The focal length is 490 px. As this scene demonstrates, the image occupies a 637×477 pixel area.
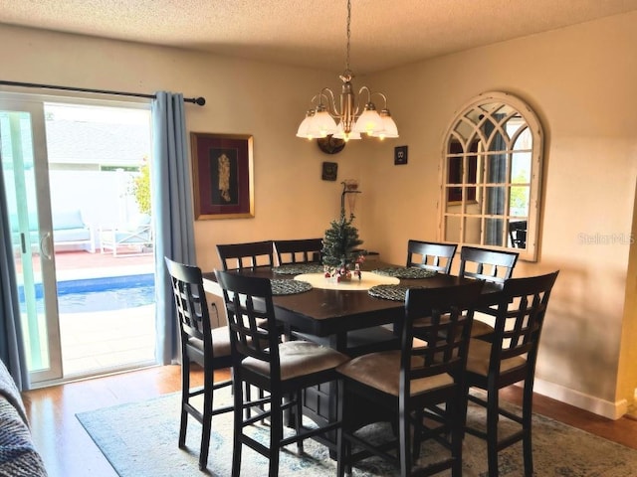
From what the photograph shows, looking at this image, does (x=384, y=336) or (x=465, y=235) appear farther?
(x=465, y=235)

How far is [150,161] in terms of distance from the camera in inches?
146

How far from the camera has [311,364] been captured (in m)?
2.26

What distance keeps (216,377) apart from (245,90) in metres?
2.32

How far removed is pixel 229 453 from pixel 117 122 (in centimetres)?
643

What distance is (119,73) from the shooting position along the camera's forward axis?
3.53 meters

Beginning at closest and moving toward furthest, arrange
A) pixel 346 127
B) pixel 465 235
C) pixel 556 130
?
pixel 346 127, pixel 556 130, pixel 465 235

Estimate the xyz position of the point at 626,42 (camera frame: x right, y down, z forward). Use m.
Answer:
(1.81, -1.15, 2.87)

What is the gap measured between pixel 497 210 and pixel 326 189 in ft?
5.29

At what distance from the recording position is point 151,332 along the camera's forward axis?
16.1 feet

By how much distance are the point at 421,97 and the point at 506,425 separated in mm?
2638

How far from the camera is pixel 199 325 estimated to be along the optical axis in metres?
2.57

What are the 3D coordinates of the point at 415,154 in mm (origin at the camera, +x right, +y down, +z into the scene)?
(842, -730, 4238)

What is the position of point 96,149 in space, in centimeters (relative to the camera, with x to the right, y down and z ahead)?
(-400, -160, 879)

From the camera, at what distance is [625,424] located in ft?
9.69

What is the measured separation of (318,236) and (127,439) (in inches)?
97.3

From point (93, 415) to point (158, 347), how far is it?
0.86 metres

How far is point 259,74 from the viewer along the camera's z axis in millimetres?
4125

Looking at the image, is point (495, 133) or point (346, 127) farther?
point (495, 133)

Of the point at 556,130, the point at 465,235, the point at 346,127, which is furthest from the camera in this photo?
the point at 465,235

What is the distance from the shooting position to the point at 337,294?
96.4 inches

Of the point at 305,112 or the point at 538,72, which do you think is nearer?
the point at 538,72

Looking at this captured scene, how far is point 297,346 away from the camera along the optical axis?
8.08 feet
